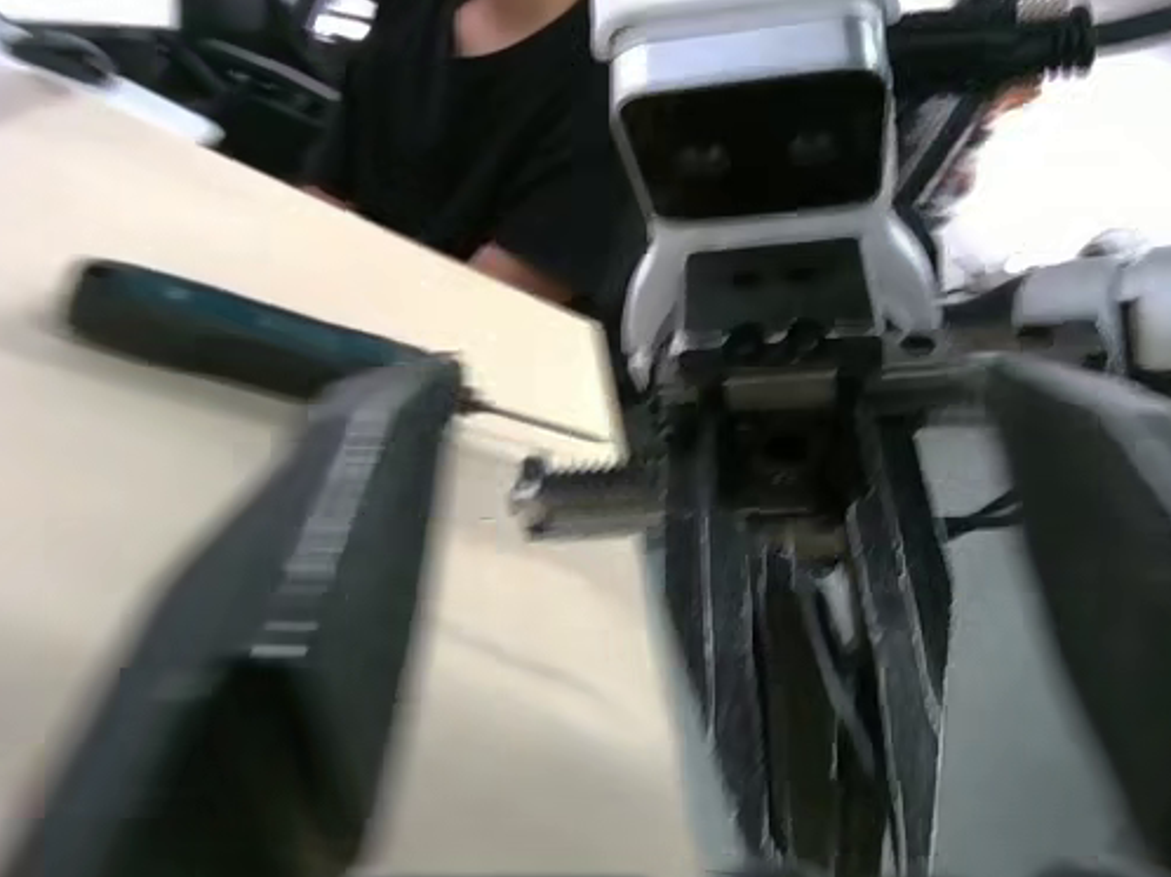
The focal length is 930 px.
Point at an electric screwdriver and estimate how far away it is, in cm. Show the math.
Location: (250, 337)
Endpoints: (237, 380), (257, 301)
Size in the image = sqrt((257 - 237)**2 + (380 - 301)**2) = 81 px
Actual size ~ 3.7 cm
Distance from the camera = focal length * actual size / size in the image = 930 * 3.7 / 81 = 42.5 cm
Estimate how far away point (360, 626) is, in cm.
6.6
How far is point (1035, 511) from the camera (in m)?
0.090
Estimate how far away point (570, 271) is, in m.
0.862
